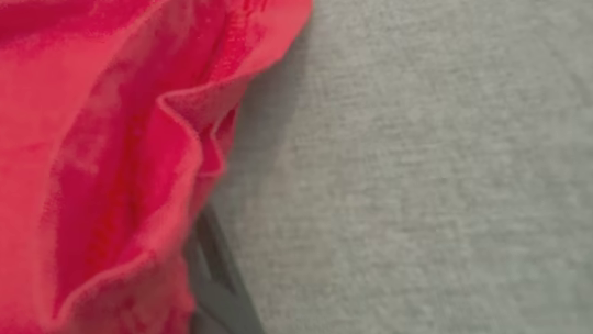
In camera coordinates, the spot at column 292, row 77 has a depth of 0.134 m.
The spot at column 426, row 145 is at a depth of 0.117 m.
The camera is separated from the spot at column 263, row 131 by 0.124 m.
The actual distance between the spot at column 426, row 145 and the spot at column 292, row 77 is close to 0.035 m.
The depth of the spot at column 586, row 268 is 0.098 m.
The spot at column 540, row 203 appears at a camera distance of 0.106 m.
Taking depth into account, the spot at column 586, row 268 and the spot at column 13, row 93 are 0.125 m apart.
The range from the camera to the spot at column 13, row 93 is 0.128 m.
